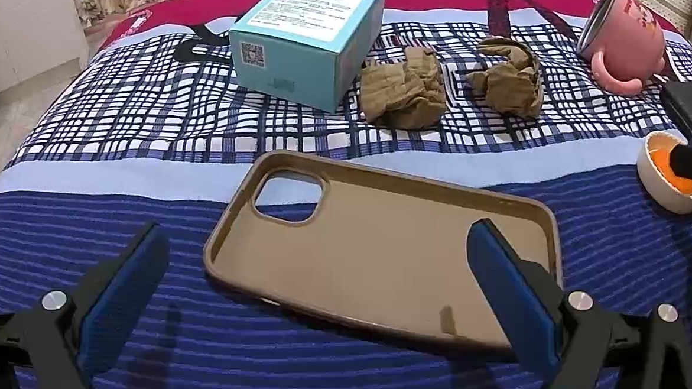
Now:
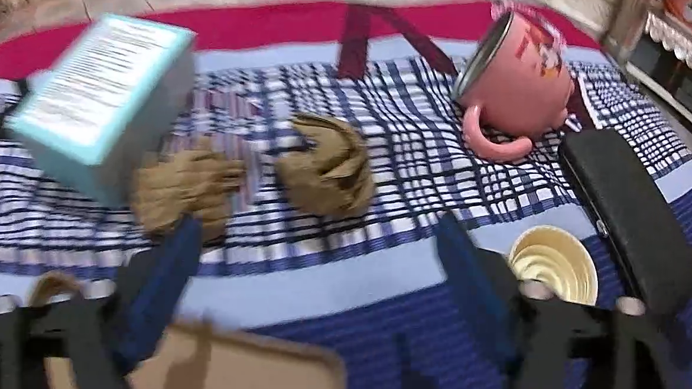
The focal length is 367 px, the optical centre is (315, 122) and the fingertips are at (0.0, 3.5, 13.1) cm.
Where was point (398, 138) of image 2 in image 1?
[549, 71]
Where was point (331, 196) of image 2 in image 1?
[525, 87]
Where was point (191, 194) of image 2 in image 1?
[428, 74]
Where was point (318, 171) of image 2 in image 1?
[515, 67]
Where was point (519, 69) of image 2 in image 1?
[627, 21]
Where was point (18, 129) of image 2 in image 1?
[249, 30]
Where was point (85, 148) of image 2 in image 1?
[327, 42]
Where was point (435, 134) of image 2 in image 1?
[574, 71]
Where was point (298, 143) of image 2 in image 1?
[478, 66]
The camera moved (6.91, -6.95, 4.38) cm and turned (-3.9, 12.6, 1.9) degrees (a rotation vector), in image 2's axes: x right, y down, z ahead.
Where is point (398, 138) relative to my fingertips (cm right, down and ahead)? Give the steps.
Match in image 1: (549, 71)
Lens distortion: too large to triangulate
Depth ≈ 21.6 cm
Right of the camera = (x - centre x) · depth / focal length = (398 - 315) · 21.6 / 367 = 4.9 cm
Down from the camera = (y - centre y) · depth / focal length = (138 - 122) · 21.6 / 367 = 0.9 cm
From the fingertips = (right, down, depth) - fingertips = (4.9, 0.9, 21.6) - (0.0, 3.5, 13.1) = (4.9, -2.6, 8.5) cm
Would closing now pinch that exact spot? no
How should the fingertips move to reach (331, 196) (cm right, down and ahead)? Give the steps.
Match in image 1: (525, 87)
Lens distortion: large, but it mostly cancels out here
Without the rotation = (525, 87) rotated by (3.9, -12.6, -1.9) degrees = (428, 61)
Disparity in y = 61 - 196 = -135 px
Pixels from centre = 61 - 122 = -61 px
Depth = (focal length · move down - pixels from centre · move ahead) / disparity = (367 · (-6.95) - (-61) · 4.38) / (-135) = (-2550.65 - (-267.18)) / (-135) = -2283.47 / (-135) = 16.9 cm
Right of the camera = (x - centre x) · depth / focal length = (331 - 315) · 16.9 / 367 = 0.7 cm
Down from the camera = (y - centre y) · depth / focal length = (196 - 122) · 16.9 / 367 = 3.4 cm
From the fingertips = (right, down, depth) - fingertips = (0.7, 3.4, 16.9) - (0.0, 3.5, 13.1) = (0.7, -0.1, 3.8) cm
Would closing now pinch that exact spot? no
